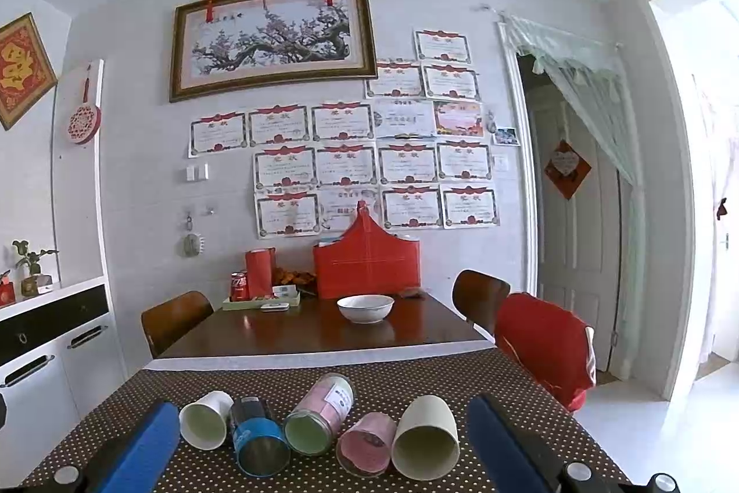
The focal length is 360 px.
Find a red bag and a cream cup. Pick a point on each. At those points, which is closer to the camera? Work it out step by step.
Red bag: at (366, 264), depth ≈ 128.0 cm
Cream cup: at (426, 438), depth ≈ 37.9 cm
Comparison: 37.9 < 128.0
Closer to the camera: cream cup
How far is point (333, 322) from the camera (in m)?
0.98
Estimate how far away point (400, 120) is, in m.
1.32
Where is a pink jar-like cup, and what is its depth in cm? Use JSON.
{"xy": [320, 416], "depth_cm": 41.2}
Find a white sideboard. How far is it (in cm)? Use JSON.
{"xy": [42, 339], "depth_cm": 101.8}
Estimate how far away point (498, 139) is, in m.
1.32
